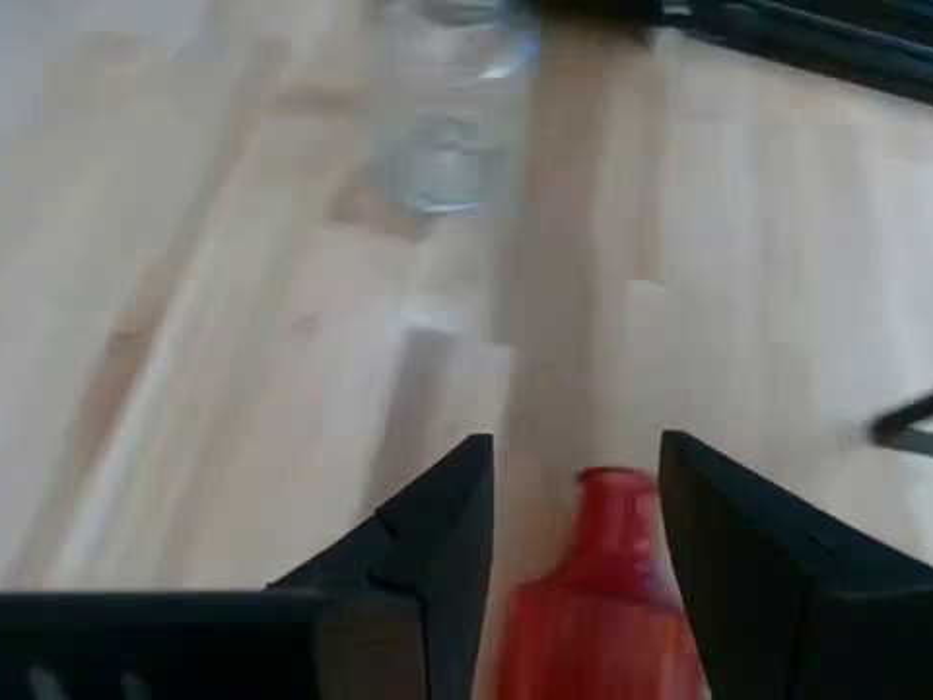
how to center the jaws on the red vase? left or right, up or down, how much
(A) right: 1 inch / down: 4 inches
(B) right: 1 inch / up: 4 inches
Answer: (A) right: 1 inch / down: 4 inches
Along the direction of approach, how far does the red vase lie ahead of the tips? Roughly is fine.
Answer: 2 inches.
